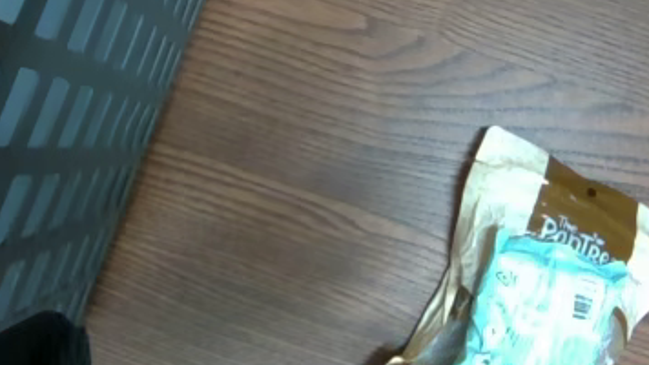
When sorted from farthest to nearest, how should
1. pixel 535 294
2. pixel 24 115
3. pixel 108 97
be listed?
pixel 535 294
pixel 108 97
pixel 24 115

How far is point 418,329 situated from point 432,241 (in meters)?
0.057

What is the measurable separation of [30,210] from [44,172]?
0.054 ft

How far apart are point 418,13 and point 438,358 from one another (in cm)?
22.2

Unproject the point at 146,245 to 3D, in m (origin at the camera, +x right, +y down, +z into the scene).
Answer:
(-0.116, 0.041, 0.402)

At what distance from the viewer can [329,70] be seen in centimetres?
39.3

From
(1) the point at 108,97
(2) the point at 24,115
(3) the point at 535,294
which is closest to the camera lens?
(2) the point at 24,115

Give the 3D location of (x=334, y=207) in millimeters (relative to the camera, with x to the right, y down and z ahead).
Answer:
(7, 16, 395)

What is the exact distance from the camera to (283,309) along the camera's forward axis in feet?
1.306

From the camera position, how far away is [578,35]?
38.4 cm

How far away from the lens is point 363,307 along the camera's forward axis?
395mm

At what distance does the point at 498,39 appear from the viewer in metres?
0.387

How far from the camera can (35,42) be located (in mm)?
194

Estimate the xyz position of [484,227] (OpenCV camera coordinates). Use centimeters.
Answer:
(9.9, 2.7, 36.4)

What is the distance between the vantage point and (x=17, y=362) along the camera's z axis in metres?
0.085

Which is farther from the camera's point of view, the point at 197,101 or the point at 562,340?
the point at 197,101

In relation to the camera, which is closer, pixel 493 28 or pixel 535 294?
pixel 535 294

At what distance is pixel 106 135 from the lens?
29.9 centimetres

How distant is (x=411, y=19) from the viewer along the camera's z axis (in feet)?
1.279

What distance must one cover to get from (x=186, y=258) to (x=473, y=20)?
9.74 inches

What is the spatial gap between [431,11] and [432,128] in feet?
0.259

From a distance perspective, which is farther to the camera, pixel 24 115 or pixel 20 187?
pixel 20 187

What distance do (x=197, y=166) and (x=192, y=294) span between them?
3.30 inches
